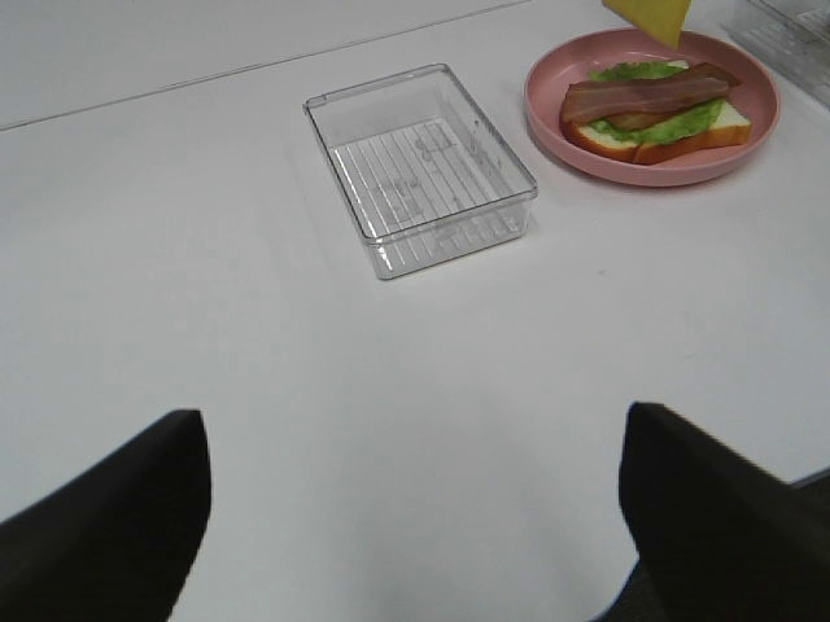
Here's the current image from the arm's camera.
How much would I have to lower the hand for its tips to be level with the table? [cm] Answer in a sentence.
The tool tip's height over the table is 24.5 cm.
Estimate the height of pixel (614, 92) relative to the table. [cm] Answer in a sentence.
Relative to the table, the height of pixel (614, 92) is 3.7 cm.
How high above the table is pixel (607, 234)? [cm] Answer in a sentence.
Measured up from the table, pixel (607, 234) is at 0.0 cm.
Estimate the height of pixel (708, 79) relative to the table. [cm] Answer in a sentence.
Relative to the table, the height of pixel (708, 79) is 3.8 cm.
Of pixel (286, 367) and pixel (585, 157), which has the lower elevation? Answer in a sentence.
The one that's lower is pixel (286, 367).
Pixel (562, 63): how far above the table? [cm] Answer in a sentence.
Relative to the table, the height of pixel (562, 63) is 1.8 cm.
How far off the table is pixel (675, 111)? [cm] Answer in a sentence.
Relative to the table, the height of pixel (675, 111) is 3.0 cm.
